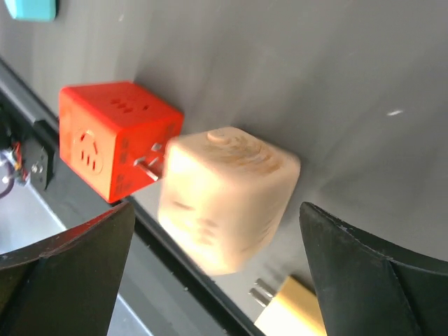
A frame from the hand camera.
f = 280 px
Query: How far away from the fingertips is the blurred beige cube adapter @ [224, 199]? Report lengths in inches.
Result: Approximately 0.9 inches.
